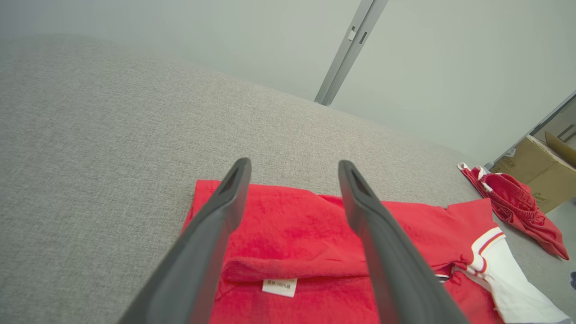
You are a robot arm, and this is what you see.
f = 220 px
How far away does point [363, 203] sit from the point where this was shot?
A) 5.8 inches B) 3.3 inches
B
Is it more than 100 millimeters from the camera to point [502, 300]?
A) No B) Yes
B
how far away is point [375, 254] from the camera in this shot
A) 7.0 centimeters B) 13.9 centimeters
A
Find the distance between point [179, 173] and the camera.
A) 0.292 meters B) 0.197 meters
B
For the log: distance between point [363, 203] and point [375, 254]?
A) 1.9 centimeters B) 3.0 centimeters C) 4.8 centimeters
A
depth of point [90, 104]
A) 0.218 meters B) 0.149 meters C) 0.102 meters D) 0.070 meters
A
